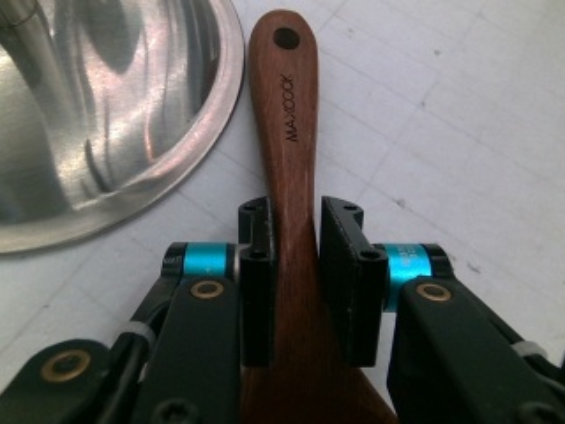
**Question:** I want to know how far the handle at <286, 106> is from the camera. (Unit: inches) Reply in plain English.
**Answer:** I'd say 4.1 inches.

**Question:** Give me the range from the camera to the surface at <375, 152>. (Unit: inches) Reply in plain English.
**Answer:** The depth is 5.2 inches.

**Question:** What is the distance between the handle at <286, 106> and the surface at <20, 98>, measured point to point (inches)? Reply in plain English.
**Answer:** My estimate is 3.4 inches.

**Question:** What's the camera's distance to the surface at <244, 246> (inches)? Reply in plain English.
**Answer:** It's about 3.1 inches away.

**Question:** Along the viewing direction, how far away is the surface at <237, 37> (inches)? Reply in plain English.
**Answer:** Close to 5.5 inches.

